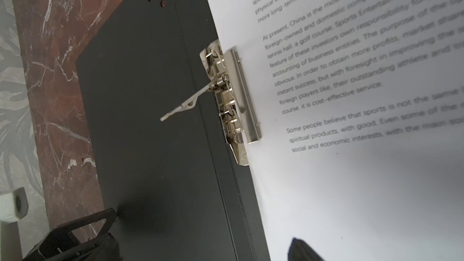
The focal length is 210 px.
Question: To pan the camera from the metal clip at [233, 101] toward the files at [397, 198], which way should it turn, left or right?
Answer: right

Question: If detections are sorted by top-left-origin y in ascending order, which comes first, the metal clip at [233, 101] or the files at [397, 198]?
Answer: the metal clip

Question: Does the left side of the frame lie nearer to the files at [397, 198] than the right side does?
Answer: no

Question: If the lens is focused on the files at [397, 198], should I tell the photographer to turn the focus farther or nearer to sharpen the metal clip at [233, 101]?
Answer: farther

Question: If I tell someone to run a cable straight from the camera to one object, which needs more cable, the files at [397, 198] or the metal clip at [233, 101]?
Answer: the metal clip

